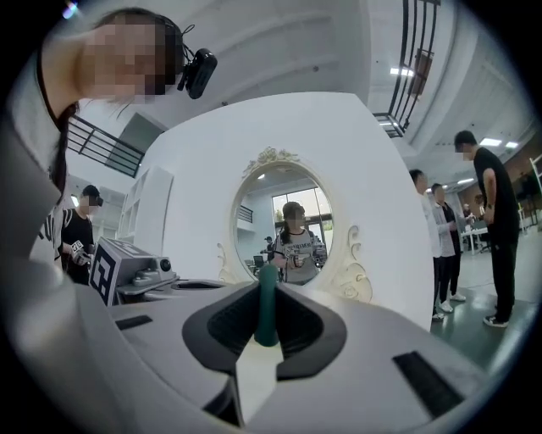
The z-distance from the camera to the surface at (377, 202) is 41 cm.
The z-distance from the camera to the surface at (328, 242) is 43 cm.
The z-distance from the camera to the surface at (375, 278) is 35 cm.
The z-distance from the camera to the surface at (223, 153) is 80 cm.
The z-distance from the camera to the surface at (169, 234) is 83 cm.
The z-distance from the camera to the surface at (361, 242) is 37 cm.
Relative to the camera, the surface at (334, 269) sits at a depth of 38 cm.
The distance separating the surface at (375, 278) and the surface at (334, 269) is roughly 17 cm.
